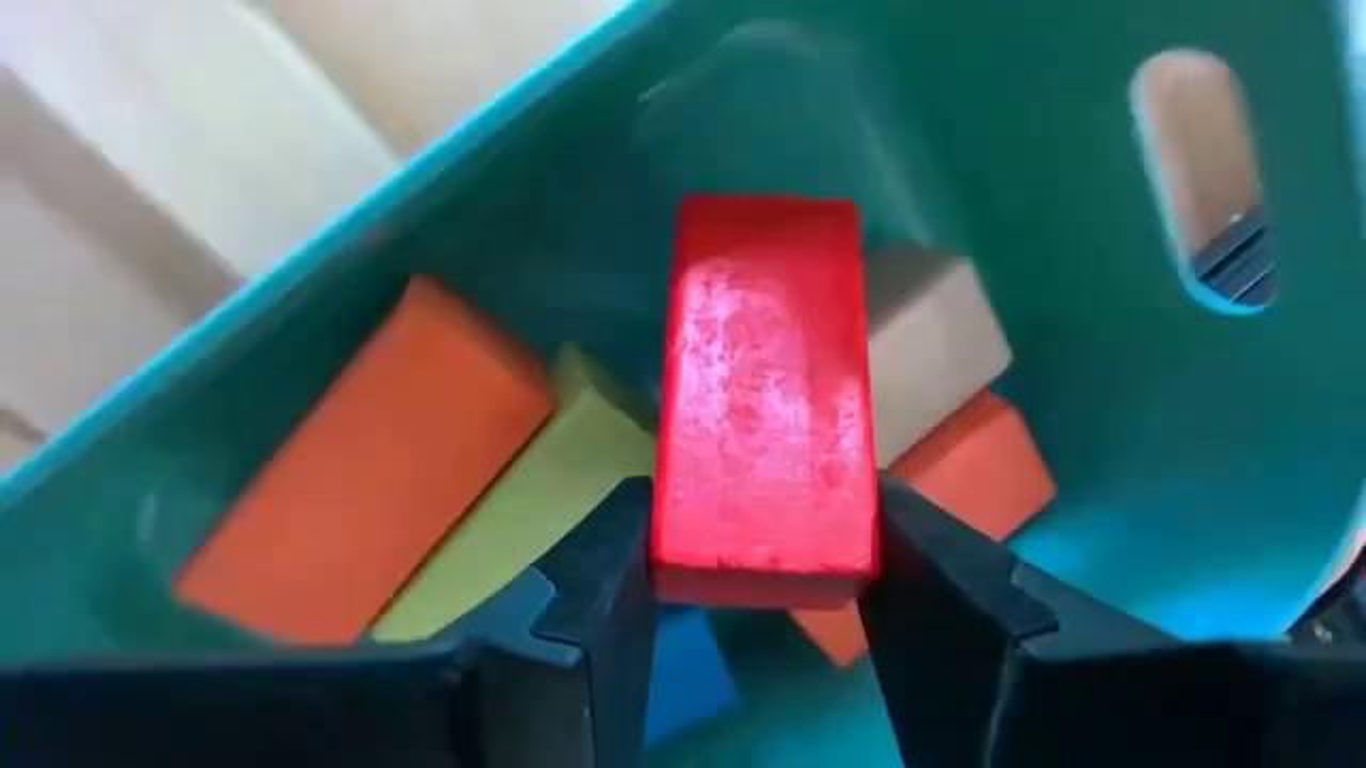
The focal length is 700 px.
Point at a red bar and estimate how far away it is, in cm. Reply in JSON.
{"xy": [765, 478], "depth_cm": 9.1}
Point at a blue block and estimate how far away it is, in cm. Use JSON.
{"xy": [694, 694], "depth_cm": 16.0}
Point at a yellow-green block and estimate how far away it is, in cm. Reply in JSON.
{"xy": [590, 449], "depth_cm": 12.8}
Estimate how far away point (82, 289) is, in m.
0.120
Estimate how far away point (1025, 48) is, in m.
0.114
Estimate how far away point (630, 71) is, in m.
0.131
